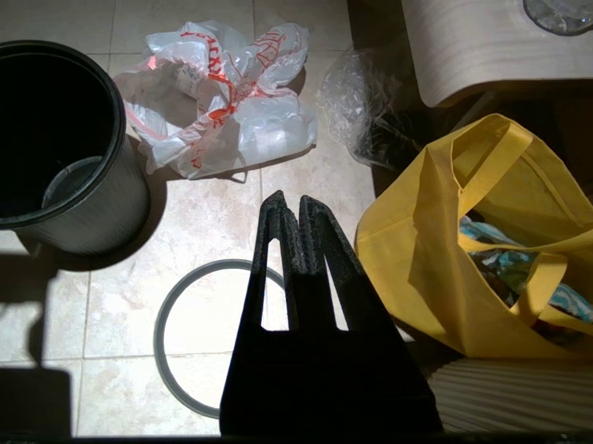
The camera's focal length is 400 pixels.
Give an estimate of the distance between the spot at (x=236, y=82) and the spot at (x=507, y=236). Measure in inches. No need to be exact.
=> 17 inches
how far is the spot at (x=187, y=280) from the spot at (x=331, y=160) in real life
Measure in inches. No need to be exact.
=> 14 inches
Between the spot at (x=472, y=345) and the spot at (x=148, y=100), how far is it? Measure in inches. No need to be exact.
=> 26 inches
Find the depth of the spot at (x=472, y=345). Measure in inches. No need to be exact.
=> 21 inches
